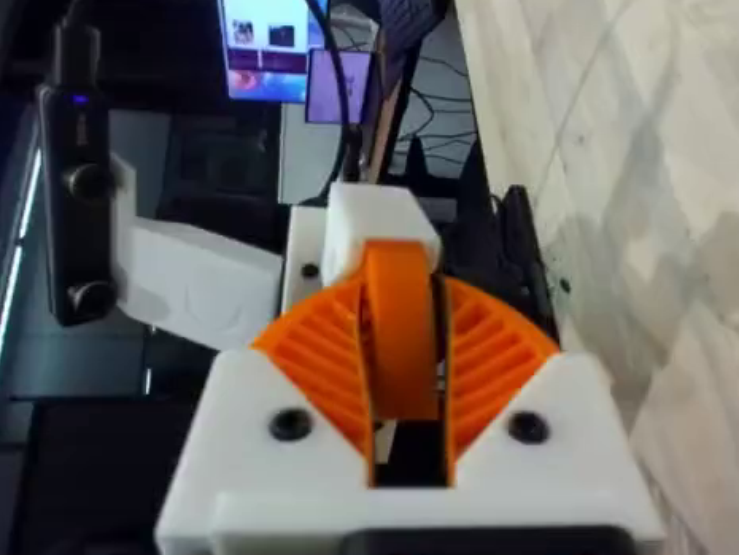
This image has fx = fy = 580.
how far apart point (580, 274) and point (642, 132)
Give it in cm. 10.4 centimetres
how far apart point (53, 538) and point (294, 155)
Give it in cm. 201.4 centimetres
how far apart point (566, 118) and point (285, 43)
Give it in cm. 200.2 centimetres
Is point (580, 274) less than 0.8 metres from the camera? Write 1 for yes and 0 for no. 1
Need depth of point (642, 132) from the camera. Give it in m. 0.323 metres
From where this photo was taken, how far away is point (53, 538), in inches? 68.3 inches
